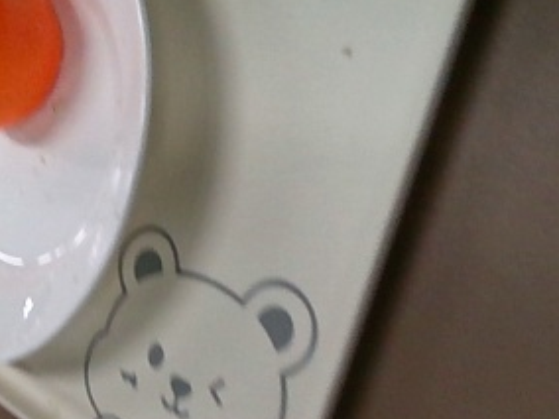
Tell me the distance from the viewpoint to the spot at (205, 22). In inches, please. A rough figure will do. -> 12 in.
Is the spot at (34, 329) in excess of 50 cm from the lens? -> Nope.
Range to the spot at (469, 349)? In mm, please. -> 241 mm.
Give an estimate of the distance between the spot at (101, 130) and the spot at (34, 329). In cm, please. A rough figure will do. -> 9 cm.
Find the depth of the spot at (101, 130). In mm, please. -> 332 mm.
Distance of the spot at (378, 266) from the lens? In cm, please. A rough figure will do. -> 25 cm.
